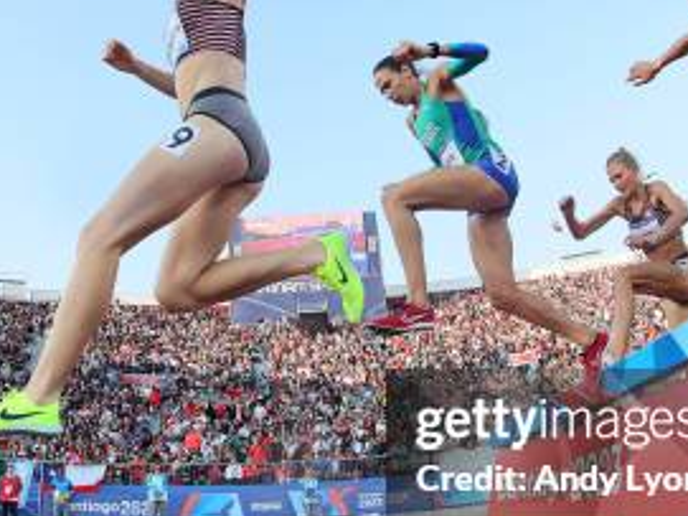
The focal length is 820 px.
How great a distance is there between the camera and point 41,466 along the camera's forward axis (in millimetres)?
17571

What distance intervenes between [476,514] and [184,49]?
16482 mm

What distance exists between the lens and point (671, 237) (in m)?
7.61

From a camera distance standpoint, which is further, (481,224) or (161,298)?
(481,224)

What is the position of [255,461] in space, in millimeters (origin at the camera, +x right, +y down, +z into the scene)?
(-2257, 5081, 20212)

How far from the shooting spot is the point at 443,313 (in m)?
35.5

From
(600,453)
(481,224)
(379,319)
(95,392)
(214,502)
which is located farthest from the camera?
(95,392)

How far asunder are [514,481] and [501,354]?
20240 millimetres

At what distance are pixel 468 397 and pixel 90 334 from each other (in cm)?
2319

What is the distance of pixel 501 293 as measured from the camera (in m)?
6.19

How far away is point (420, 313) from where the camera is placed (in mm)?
5202

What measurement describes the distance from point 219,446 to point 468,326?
13.8 m

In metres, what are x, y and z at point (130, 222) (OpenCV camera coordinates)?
(-0.83, -0.14, 3.09)

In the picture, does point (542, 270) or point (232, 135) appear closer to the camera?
point (232, 135)

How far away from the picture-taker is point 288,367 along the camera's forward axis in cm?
3004

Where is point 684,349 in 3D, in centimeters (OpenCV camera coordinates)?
(264, 73, 681)

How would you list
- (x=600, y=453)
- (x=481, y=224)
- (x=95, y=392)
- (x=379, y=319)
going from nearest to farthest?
(x=379, y=319), (x=481, y=224), (x=600, y=453), (x=95, y=392)

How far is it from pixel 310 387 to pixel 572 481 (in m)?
19.5

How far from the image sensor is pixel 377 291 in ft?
110

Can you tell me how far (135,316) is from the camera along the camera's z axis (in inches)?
1344

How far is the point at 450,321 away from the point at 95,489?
63.9 feet

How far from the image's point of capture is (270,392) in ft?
91.2

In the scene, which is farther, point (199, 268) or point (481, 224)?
point (481, 224)
